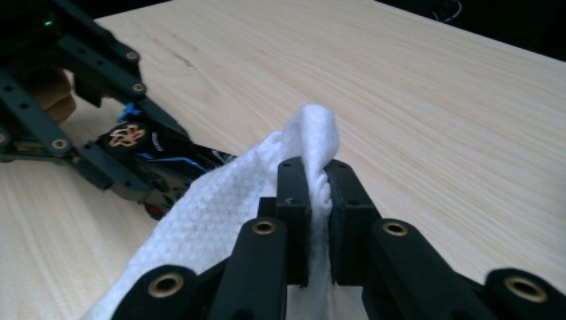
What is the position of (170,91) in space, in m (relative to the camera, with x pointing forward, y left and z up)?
(0.285, 0.111, 0.067)

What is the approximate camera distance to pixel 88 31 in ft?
0.548

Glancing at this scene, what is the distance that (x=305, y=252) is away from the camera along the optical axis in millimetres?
76

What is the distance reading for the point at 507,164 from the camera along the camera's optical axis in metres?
0.224

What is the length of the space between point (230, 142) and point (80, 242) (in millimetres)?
119

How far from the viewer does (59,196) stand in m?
0.196

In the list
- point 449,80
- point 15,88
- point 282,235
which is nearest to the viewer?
point 282,235

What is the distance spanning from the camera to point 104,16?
43.6cm

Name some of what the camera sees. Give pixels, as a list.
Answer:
- white wipe (220, 215)

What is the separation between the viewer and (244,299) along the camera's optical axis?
4.8 cm

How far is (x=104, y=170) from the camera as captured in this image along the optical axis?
5.67 inches

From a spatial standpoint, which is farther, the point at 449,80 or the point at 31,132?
the point at 449,80

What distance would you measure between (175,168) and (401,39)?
346 mm

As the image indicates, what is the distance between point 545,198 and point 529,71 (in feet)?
0.648

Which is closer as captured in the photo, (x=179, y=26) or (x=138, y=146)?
(x=138, y=146)

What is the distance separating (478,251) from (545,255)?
39 mm

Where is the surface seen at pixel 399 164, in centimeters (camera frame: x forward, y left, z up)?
(22.2, -9.0, -0.4)

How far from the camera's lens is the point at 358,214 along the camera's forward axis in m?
0.072
